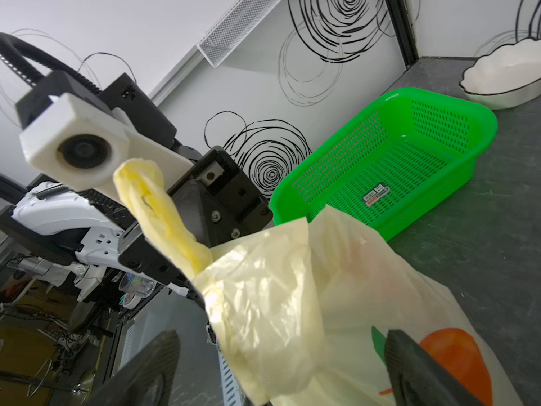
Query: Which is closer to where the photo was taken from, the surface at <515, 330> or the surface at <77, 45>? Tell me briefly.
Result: Closer: the surface at <515, 330>
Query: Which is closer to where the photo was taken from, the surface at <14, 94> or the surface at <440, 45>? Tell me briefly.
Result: Closer: the surface at <14, 94>
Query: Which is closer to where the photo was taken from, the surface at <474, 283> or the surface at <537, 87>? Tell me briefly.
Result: Closer: the surface at <474, 283>
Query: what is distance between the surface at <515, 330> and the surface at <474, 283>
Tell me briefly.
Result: ~6.1 cm
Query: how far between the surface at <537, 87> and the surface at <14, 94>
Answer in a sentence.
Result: My estimate is 99.9 cm.
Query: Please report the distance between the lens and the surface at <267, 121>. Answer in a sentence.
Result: It's roughly 71.0 cm from the lens.
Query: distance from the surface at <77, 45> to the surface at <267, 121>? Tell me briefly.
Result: Close to 44.6 cm.
